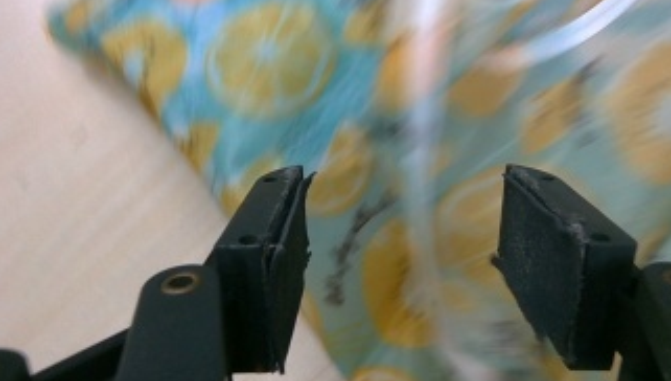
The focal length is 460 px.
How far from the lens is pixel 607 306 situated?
0.07 meters

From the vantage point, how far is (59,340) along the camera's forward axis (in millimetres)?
177

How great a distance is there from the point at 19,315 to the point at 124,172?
0.209 feet

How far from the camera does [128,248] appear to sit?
18.5 cm

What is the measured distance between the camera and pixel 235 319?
0.07 metres

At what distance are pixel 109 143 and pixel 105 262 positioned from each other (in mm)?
52

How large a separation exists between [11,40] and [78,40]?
0.04m

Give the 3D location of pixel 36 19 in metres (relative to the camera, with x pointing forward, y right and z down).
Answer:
(0.229, -0.146, -0.084)

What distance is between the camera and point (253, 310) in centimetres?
7.3

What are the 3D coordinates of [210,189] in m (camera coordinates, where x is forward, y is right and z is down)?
(0.185, -0.049, -0.001)

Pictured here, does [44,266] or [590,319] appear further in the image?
[44,266]

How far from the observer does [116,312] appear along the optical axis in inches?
6.99

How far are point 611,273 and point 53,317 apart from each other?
0.619 feet

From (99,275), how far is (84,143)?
0.06m

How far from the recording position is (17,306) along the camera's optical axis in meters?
0.18

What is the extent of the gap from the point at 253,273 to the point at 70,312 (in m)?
0.14

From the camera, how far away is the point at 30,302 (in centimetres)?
18.3

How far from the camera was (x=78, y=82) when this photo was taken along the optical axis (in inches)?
8.41

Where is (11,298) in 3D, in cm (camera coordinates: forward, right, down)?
(18.4, -12.3, 4.1)
